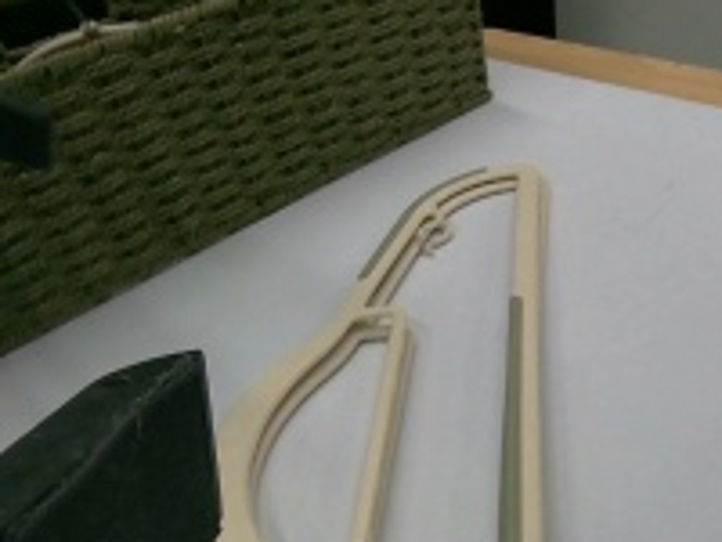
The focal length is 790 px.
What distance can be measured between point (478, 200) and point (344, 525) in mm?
223

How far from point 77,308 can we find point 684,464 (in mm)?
313

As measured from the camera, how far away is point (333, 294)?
39.5 cm

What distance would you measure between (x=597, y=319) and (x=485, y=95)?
25.9cm

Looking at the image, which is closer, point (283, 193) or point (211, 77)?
point (211, 77)

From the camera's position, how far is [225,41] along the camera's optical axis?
43.3 cm

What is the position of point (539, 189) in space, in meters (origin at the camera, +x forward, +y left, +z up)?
(0.424, -0.098, 0.044)

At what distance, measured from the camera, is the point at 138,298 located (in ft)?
1.43

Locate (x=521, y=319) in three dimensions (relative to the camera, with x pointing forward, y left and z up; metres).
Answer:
(0.329, -0.069, -0.021)

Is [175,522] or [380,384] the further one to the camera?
[380,384]

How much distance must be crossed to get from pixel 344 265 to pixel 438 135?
149 millimetres

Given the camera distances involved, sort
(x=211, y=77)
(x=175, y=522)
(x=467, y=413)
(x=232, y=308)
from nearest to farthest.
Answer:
(x=175, y=522)
(x=467, y=413)
(x=232, y=308)
(x=211, y=77)

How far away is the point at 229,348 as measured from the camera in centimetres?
37.8

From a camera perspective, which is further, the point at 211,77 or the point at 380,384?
the point at 211,77

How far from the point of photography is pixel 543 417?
0.953 feet

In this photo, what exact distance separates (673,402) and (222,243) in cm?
27.6

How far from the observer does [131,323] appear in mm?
418

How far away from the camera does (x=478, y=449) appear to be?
0.938ft

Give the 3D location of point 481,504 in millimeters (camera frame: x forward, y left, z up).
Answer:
(264, -42, -81)

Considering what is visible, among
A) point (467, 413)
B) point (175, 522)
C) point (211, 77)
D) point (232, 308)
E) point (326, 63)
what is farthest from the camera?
point (326, 63)

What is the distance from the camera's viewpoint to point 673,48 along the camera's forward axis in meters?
1.59

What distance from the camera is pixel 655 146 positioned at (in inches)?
17.51
